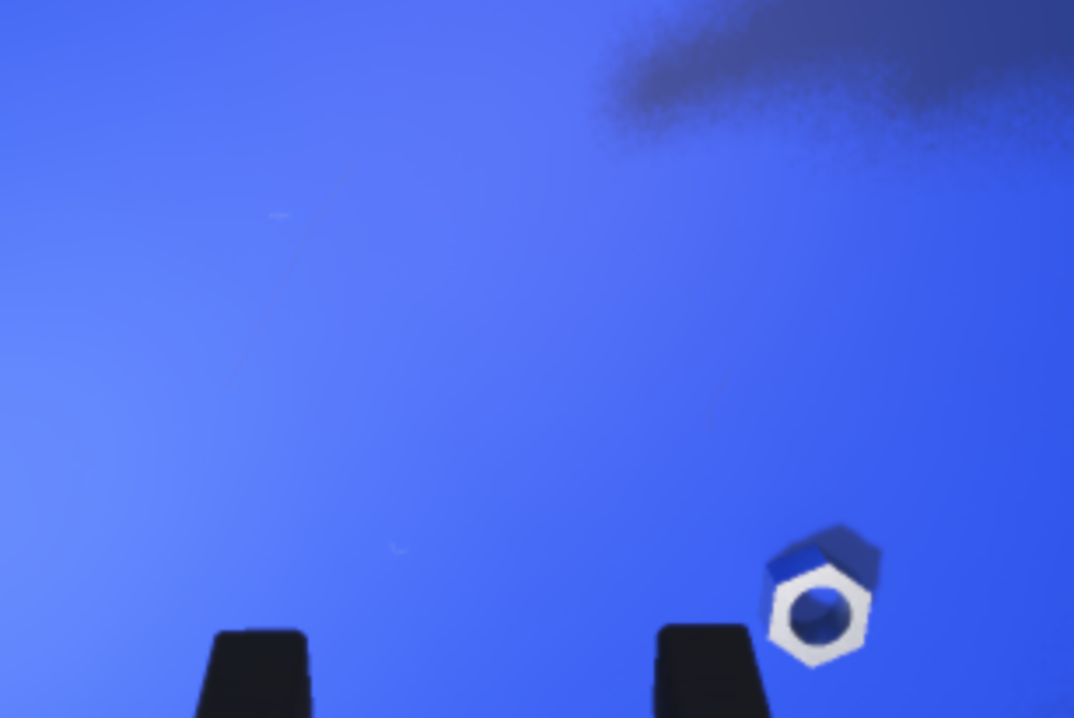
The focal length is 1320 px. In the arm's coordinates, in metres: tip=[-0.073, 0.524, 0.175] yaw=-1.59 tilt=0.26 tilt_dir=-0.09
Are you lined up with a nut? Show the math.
Nut: at (827, 628)
Spot straight below the gripper: (470, 367)
Offset right in the picture ≈ 0.060 m
Offset up in the picture ≈ -0.046 m
Picture right, in the arm's axes = (cos(yaw), sin(yaw)) = (cos(-1.59), sin(-1.59)) = (-0.019, -1.000)
Picture up, in the arm's axes = (-sin(yaw), cos(yaw)) = (1.000, -0.019)
Move = offset right × picture right + offset up × picture up = 0.060 × (-0.019, -1.000) + (-0.046) × (1.000, -0.019) = (-0.047, -0.059) m
Target = tip + move = (-0.073, 0.524) + (-0.047, -0.059) = (-0.120, 0.465) m
Length of the move = √((-0.047)² + (-0.059)²) = 0.075 m
Lined up (within 0.02 m)? 0.075 ≥ 0.02, so no
